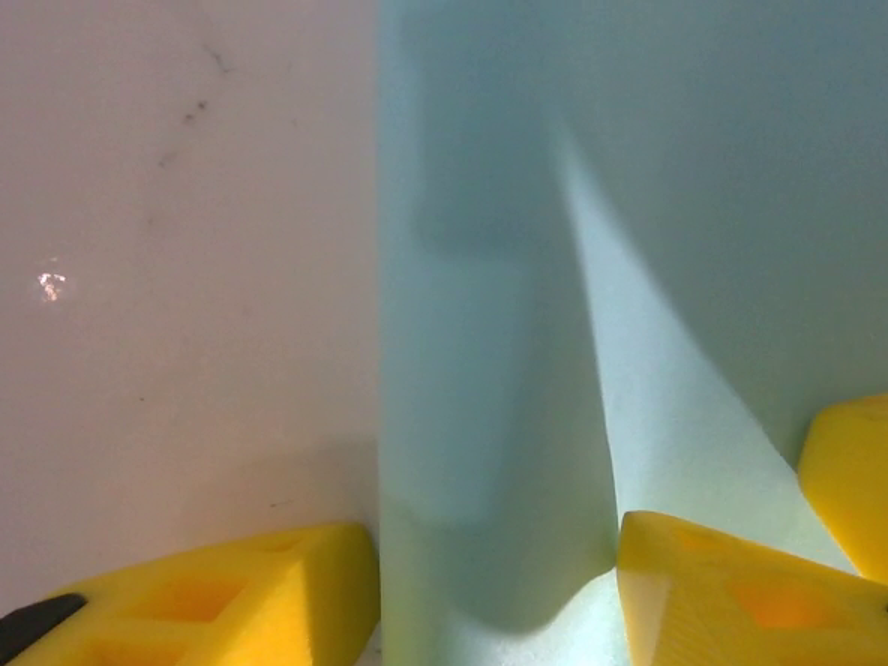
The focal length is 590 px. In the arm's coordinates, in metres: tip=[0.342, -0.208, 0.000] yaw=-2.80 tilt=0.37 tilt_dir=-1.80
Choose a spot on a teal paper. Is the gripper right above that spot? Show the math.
Teal paper: pixel (662, 213)
Spot straight below the gripper: (484, 540)
Error right in the picture: about 0.022 m
Error up in the picture: about 0.052 m
Picture right, in the arm's axes = (cos(yaw), sin(yaw)) = (cos(-2.80), sin(-2.80)) = (-0.942, -0.335)
Picture up, in the arm's axes = (-sin(yaw), cos(yaw)) = (0.335, -0.942)
Move = error right * picture right + error up * picture up = 0.022 * (-0.942, -0.335) + 0.052 * (0.335, -0.942) = (-0.003, -0.056) m
Goal = tip + move = (0.342, -0.208) + (-0.003, -0.056) = (0.339, -0.264) m
Distance to move = sqrt((-0.003)^2 + (-0.056)^2) = 0.056 m
Lined up (within 0.02 m)? 0.056 >= 0.02, so no
